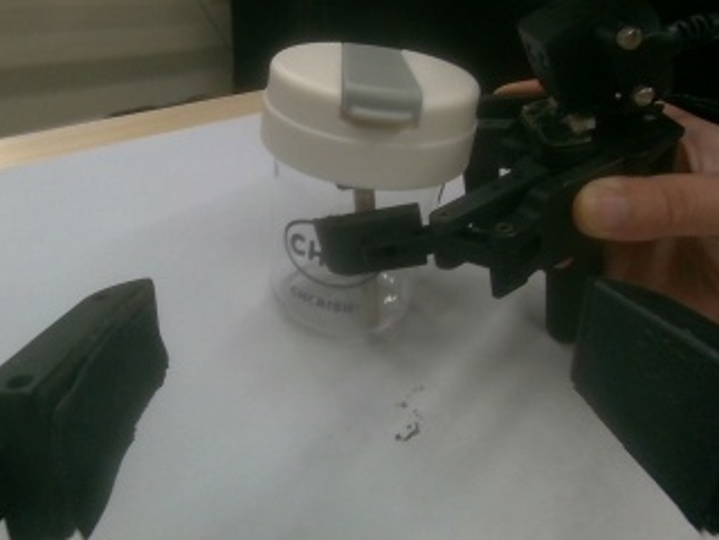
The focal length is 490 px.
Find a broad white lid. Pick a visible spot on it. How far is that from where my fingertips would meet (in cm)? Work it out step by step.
Where the fingertips would meet: pixel (360, 302), depth: about 11.4 cm
Broad white lid: pixel (360, 147), depth: about 15.8 cm
Forward = object depth - fingertip depth = 15.8 - 11.4 = 4.4 cm
Right of the fingertips: about 0.4 cm
Down from the fingertips: about -4.7 cm
Straight-line distance = sqrt(forward^2 + right^2 + down^2) = sqrt(4.4^2 + 0.4^2 + (-4.7)^2) = 6.5 cm
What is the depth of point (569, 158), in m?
0.165
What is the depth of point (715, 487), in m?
0.065
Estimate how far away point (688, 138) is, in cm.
17.5
